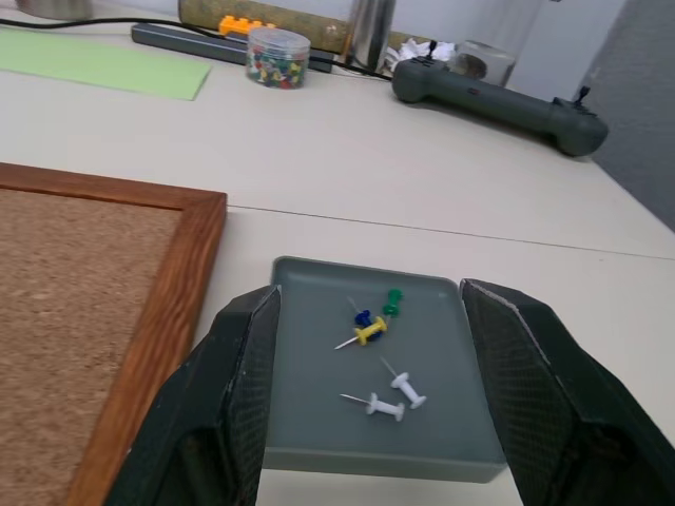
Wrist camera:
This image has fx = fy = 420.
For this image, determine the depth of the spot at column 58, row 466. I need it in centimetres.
11.4
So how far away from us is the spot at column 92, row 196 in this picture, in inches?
7.9
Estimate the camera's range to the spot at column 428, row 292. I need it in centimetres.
22.6
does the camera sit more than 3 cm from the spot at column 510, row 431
yes
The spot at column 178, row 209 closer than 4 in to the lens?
no
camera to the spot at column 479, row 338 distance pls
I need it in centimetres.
9.0
